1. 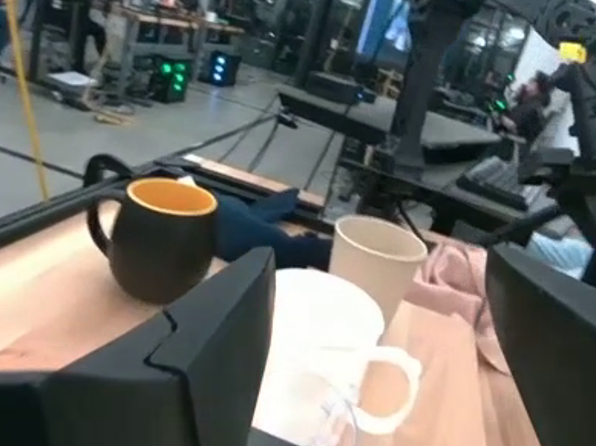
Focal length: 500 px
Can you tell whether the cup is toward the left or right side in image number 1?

left

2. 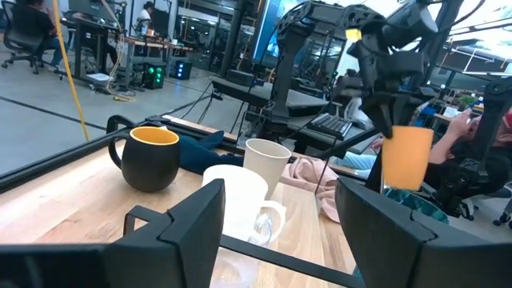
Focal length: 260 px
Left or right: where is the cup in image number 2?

left

